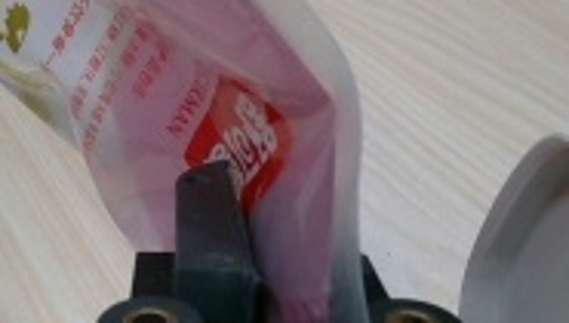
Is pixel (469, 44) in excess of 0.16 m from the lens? yes
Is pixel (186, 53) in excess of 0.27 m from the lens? no
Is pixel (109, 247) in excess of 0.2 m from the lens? yes
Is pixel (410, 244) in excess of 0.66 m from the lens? no
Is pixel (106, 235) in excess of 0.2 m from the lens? yes
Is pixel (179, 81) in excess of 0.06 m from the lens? yes
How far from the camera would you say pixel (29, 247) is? The scene depth at pixel (29, 247) is 0.305 m.
